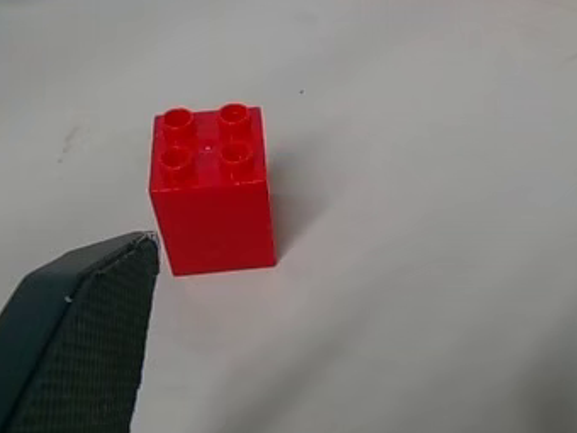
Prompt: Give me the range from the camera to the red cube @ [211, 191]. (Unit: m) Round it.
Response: around 0.17 m

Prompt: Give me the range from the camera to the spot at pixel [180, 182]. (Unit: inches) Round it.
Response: around 7 in

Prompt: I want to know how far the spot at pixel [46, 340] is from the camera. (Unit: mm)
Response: around 68 mm

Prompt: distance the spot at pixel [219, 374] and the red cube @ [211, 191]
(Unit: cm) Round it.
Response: around 4 cm

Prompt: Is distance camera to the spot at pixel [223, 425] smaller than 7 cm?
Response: no

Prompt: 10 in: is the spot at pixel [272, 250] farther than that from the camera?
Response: no

